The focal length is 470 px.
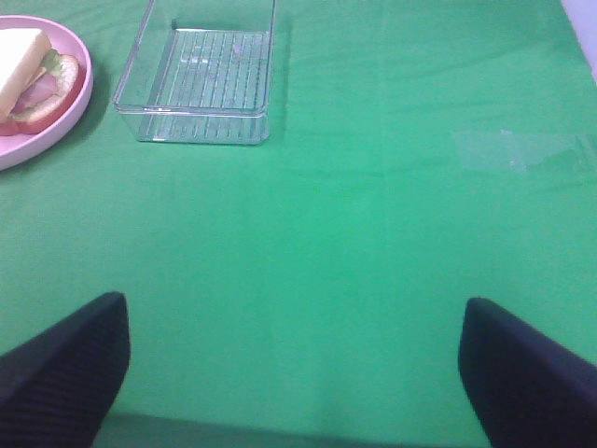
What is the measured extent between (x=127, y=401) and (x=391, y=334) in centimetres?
18.2

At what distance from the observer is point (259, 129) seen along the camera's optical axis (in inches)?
16.79

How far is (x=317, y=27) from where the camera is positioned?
53.1cm

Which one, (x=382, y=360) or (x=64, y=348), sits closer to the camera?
(x=64, y=348)

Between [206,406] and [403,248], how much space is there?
0.183 metres

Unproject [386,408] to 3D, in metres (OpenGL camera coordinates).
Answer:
(0.056, -0.129, -0.302)

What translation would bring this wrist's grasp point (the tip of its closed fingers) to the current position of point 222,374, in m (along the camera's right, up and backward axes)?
(-0.051, -0.081, -0.194)

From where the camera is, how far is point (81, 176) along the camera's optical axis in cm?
40.9

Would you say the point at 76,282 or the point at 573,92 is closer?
the point at 76,282

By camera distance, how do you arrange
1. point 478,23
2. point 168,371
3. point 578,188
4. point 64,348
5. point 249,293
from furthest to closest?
point 478,23, point 578,188, point 249,293, point 168,371, point 64,348

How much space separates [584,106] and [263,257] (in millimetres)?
345

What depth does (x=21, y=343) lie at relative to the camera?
1.074 feet

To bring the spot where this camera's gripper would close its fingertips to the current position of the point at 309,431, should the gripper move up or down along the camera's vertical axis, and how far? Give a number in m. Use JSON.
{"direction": "down", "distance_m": 0.109}

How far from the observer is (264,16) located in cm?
54.4

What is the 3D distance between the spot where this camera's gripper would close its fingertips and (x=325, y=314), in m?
0.223

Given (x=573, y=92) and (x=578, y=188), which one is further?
(x=573, y=92)

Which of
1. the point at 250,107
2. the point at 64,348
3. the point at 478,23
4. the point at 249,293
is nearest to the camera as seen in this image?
the point at 64,348

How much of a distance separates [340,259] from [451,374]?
0.363 ft

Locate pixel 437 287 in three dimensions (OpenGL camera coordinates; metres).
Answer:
(0.103, -0.059, -0.350)

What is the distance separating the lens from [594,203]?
39.2cm

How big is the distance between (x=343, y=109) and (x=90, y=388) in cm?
39.3

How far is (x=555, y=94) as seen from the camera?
18.33 inches

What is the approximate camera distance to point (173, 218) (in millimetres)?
385

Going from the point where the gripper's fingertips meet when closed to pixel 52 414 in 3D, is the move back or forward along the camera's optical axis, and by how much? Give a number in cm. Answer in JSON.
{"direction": "back", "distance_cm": 3.8}

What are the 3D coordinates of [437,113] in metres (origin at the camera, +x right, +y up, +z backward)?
(0.134, 0.091, -0.452)

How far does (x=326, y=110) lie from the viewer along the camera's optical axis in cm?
45.5

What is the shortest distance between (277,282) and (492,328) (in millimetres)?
254
